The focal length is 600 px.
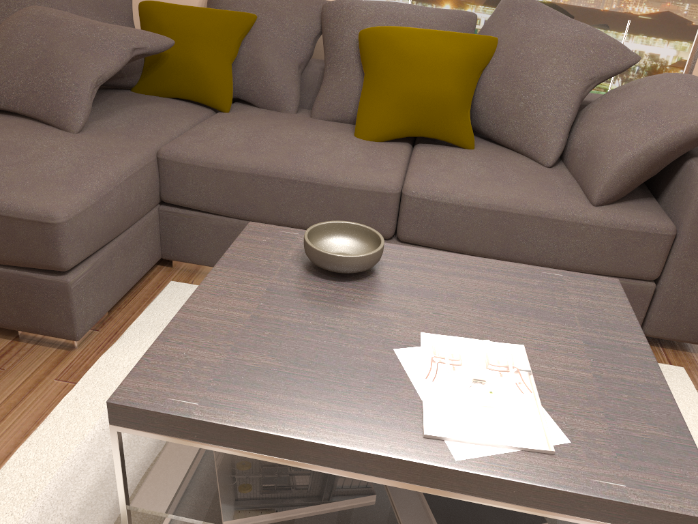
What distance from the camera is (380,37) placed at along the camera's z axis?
2702 millimetres

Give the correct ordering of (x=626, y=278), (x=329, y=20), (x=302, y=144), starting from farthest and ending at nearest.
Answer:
(x=329, y=20) → (x=302, y=144) → (x=626, y=278)

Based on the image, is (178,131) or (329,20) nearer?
(178,131)

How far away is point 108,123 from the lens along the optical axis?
255cm

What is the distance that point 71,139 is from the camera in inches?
91.7

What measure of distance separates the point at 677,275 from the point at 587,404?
4.28 ft

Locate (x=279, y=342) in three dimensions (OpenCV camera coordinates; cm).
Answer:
(-15, 18, 133)

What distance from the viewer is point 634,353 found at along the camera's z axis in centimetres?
142

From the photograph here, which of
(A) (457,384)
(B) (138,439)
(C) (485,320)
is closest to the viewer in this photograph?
(A) (457,384)

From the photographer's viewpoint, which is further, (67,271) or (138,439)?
(67,271)

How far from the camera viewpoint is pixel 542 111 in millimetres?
2566

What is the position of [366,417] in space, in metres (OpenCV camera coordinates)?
(0.03, 0.29, 1.15)

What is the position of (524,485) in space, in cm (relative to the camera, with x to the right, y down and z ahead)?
(30, 38, 104)

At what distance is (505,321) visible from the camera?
1.49m

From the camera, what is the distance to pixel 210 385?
119 cm

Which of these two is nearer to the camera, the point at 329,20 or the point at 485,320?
the point at 485,320

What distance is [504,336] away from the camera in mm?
1432

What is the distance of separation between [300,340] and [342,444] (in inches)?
12.6

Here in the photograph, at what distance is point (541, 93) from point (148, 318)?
1.86 metres

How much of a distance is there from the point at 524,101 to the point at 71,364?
2074mm

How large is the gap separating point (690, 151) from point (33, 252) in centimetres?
239

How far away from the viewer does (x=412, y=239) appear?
2.40 metres

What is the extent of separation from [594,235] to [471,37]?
1.12 meters
